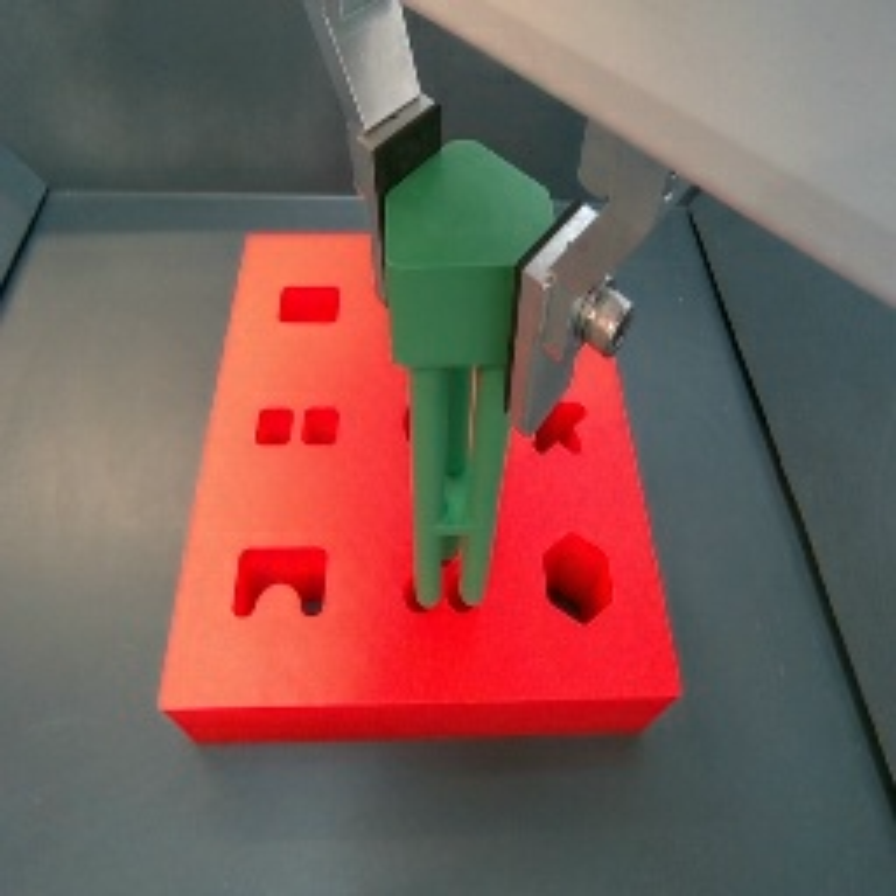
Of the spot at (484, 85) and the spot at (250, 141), the spot at (250, 141) is lower.
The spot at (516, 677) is 2 inches above the table.
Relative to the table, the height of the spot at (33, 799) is 0 inches.
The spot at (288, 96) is 2 inches above the table.
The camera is 11 inches above the table.
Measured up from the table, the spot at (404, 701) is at 2 inches.
